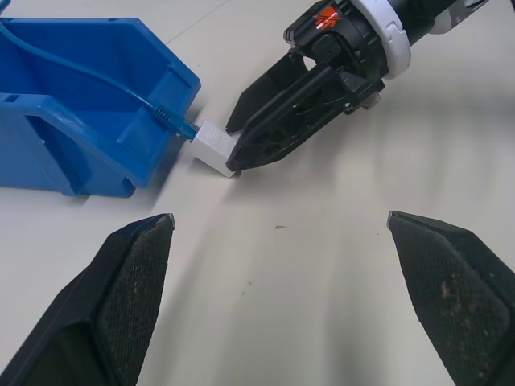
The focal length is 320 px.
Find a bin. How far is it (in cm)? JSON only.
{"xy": [80, 120], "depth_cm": 16.0}
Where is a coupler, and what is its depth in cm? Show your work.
Location: (216, 149)
Edges: (208, 165), (227, 134)
Apparent size = sqrt((227 - 208)^2 + (165 - 134)^2) = 36 px
Real size: about 2.4 cm
Depth = focal length * real size / apparent size = 320 * 2.4 / 36 = 21.3 cm
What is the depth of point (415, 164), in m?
0.222
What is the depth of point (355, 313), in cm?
15.5
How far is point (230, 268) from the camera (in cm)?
17.7
